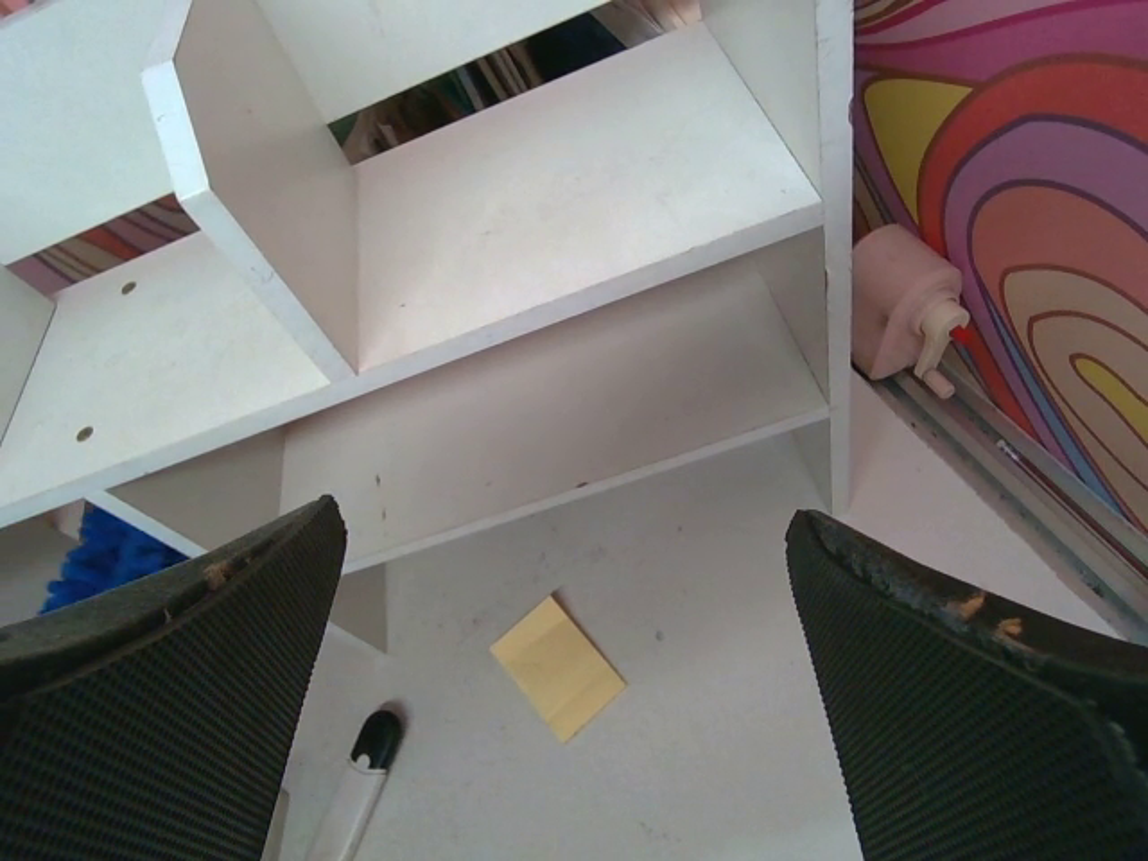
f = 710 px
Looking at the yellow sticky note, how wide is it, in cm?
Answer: 5.3
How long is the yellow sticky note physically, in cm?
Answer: 7.6
